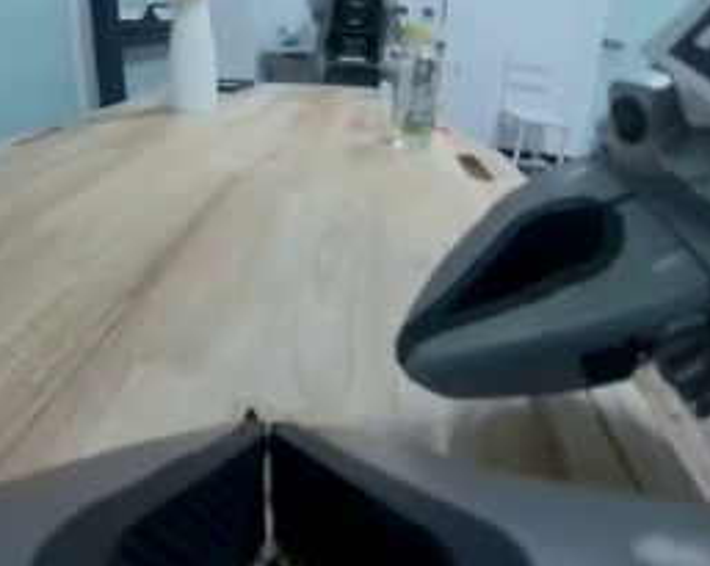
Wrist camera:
* **3D distance between the spot at (37, 376) and the spot at (167, 202):** 23.1 centimeters
* **the spot at (556, 150) depth:** 322.2 centimeters
* **the spot at (482, 418)-to-spot at (167, 202) depth gap:** 16.1 centimeters
* **the spot at (37, 376) z distance from camera:** 18.0 centimeters
